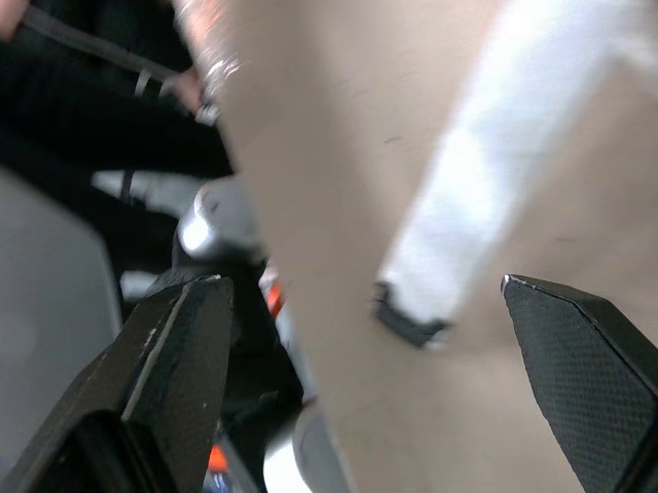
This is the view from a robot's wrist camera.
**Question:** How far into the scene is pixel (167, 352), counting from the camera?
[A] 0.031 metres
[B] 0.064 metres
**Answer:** [B] 0.064 metres

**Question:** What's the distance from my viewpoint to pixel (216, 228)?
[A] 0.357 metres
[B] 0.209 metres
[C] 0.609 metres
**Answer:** [A] 0.357 metres

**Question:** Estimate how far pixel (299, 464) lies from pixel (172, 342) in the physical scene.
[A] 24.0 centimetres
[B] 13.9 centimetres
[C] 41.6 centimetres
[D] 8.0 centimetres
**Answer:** [A] 24.0 centimetres

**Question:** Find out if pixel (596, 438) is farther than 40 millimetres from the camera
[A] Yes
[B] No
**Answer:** [A] Yes

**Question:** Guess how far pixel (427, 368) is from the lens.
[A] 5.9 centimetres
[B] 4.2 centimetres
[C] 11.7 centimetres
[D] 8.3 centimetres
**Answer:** [C] 11.7 centimetres

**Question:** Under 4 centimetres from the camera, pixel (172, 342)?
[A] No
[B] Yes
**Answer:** [A] No

